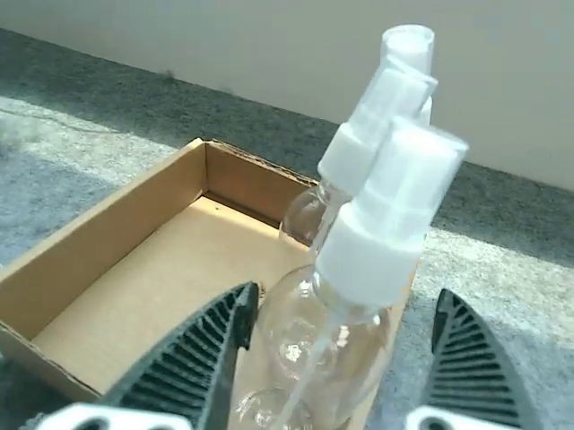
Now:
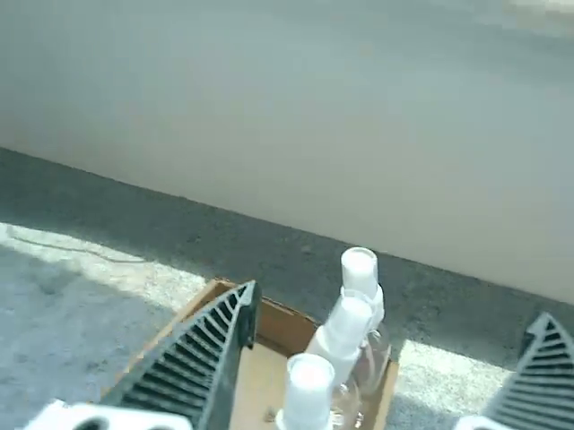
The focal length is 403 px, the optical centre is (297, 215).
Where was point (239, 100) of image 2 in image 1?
out of view
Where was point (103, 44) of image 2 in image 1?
out of view
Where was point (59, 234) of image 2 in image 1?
[15, 99]
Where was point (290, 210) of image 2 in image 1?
[291, 90]
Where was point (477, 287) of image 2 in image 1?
[506, 180]
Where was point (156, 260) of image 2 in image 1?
[132, 132]
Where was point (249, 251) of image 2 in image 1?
[243, 131]
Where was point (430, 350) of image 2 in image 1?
[453, 237]
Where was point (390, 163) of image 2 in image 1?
[418, 19]
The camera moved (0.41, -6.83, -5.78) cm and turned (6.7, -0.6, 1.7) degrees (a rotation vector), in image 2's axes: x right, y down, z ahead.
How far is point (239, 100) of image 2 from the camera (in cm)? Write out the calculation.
In image 1: out of view, so can't triangulate
Estimated depth ≈ 40.1 cm
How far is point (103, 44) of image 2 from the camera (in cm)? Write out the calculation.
In image 1: out of view, so can't triangulate
Estimated depth ≈ 41.1 cm
